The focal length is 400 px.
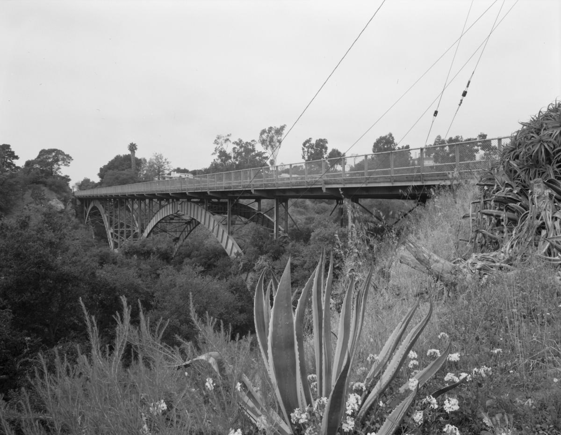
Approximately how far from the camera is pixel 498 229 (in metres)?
4.73

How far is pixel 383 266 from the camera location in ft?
17.0

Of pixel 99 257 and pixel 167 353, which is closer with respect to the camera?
pixel 167 353

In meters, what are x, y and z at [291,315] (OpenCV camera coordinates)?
(0.05, 0.46, 1.87)

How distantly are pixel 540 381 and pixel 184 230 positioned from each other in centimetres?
3109

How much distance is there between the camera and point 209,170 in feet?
176

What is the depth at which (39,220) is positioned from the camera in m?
12.4

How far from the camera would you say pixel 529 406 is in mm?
1954

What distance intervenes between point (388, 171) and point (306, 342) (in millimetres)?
8737

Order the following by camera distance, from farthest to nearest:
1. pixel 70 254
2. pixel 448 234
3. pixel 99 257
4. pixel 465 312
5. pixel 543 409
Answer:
pixel 99 257 > pixel 70 254 > pixel 448 234 > pixel 465 312 > pixel 543 409

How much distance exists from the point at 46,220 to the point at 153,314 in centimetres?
512

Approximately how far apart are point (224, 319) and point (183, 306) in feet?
7.90

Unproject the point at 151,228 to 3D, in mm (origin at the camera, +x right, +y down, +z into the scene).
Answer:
(-10540, 861, 32500)

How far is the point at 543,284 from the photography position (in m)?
3.18

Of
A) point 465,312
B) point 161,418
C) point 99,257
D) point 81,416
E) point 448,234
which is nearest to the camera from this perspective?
point 161,418

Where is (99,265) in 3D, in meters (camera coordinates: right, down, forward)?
(-7.49, 2.00, 16.42)

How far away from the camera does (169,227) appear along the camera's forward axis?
1351 inches

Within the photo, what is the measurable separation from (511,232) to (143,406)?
4369 millimetres

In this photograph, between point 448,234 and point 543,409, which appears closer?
point 543,409

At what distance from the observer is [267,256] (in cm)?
1792

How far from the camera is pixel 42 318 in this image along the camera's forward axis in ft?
35.3

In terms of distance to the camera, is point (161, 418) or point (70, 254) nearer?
point (161, 418)

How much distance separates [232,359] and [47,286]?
433 inches
